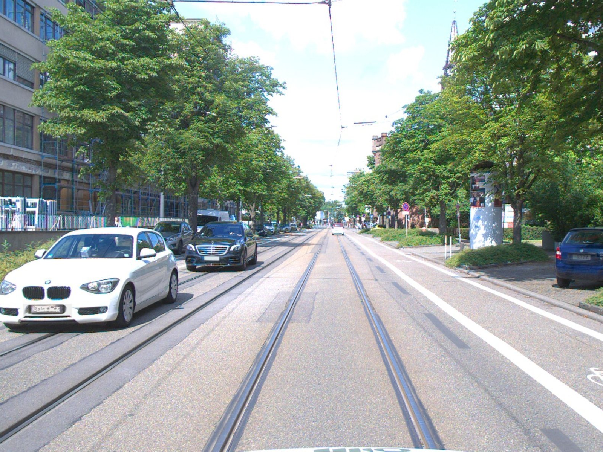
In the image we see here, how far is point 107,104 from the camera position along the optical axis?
78.5ft

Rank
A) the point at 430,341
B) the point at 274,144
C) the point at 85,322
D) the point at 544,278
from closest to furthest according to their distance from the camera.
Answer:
the point at 430,341 → the point at 85,322 → the point at 544,278 → the point at 274,144

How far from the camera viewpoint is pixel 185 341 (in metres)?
7.80

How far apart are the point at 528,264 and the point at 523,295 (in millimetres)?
10439

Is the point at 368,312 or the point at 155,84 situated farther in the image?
the point at 155,84

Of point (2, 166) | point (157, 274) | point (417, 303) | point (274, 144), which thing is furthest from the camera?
point (274, 144)

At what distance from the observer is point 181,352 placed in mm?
7231

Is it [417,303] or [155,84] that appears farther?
[155,84]

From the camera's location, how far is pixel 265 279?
1667 cm

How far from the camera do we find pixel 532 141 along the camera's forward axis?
92.9ft

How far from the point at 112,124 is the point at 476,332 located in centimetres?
1703

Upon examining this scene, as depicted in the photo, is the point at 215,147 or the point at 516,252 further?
the point at 215,147

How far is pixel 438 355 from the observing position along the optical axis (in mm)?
7206

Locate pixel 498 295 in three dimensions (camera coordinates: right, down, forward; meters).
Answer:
(4.41, 1.50, 13.46)

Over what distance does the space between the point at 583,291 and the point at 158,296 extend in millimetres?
9748

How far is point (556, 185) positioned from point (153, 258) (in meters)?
26.3

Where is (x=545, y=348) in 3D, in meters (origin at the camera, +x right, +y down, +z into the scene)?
(3.11, 1.48, 7.62)

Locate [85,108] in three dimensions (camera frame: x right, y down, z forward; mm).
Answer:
(-7779, -4057, 22327)

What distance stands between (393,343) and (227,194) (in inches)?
1882

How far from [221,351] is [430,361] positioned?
2436 mm

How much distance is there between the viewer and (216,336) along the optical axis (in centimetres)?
832

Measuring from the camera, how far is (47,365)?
6.70 metres

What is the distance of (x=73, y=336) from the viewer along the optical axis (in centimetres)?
840
